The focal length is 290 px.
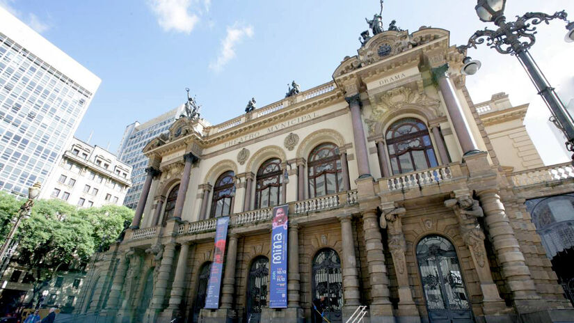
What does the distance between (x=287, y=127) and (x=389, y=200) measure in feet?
30.3

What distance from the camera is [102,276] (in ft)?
66.4

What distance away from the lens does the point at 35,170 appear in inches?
1811

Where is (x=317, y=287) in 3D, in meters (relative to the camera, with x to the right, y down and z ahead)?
(1.46, 5.97, 13.62)

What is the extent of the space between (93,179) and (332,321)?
56392 millimetres

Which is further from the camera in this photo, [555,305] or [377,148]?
[377,148]

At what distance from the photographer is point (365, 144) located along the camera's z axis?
586 inches

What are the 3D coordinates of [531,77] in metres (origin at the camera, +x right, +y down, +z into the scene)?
(5.15, -1.76, 6.03)

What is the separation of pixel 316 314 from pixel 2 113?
58234 mm

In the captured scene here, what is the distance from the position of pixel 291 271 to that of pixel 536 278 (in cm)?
927

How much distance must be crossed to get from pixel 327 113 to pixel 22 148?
173 ft

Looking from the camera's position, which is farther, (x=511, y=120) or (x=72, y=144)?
(x=72, y=144)

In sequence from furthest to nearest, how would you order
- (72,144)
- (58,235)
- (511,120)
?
1. (72,144)
2. (58,235)
3. (511,120)

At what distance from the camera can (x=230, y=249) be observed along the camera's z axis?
15.9 metres

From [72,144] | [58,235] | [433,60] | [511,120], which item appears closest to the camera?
[433,60]

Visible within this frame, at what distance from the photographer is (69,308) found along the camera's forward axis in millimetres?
32094

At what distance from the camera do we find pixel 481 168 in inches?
447

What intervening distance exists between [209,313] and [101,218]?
29505 mm

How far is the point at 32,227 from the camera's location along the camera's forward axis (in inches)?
1150

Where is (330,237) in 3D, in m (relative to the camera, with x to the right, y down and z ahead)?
(2.15, 3.80, 14.31)

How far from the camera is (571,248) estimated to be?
410 inches

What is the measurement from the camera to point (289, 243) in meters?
14.2

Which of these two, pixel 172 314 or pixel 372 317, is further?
pixel 172 314
